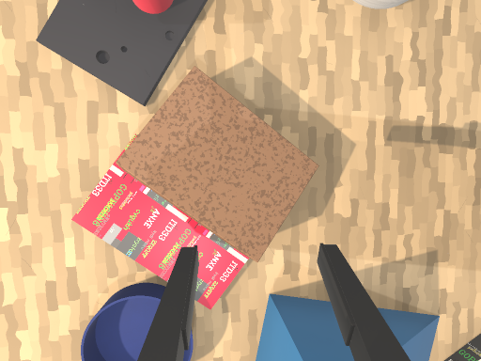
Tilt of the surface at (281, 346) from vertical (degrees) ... 0
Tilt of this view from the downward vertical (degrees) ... 9
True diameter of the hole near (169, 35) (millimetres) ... 7
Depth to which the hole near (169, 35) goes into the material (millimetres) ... 3
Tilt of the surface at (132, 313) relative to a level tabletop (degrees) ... 0
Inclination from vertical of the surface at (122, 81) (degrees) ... 90
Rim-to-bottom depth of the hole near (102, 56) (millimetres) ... 6
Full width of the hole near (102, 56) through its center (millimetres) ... 10
